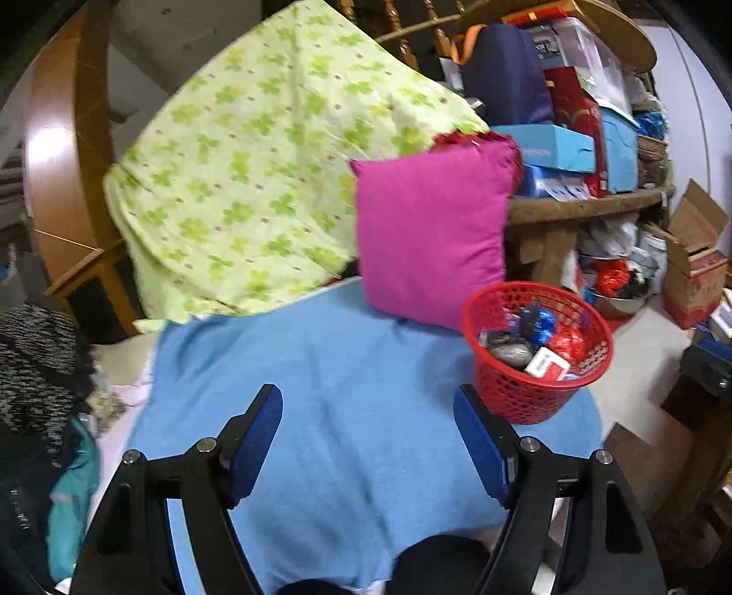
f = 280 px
Work out which of the green floral quilt seen at (256, 182) and the blue blanket seen at (330, 366) is closer to the camera.
The blue blanket.

How far away from the viewer does pixel (168, 193) sit?
~34.1 in.

Between the red-and-white carton seen at (546, 365) and the cluttered wooden shelf seen at (585, 208), what's closest to the camera?
The red-and-white carton.

So how far away from us is the red crumpled wrapper seen at (570, 341) in this picture?
~13.6 in.

What depth does the camera see the magenta pillow seen at (430, 238) at?
~19.3 in.

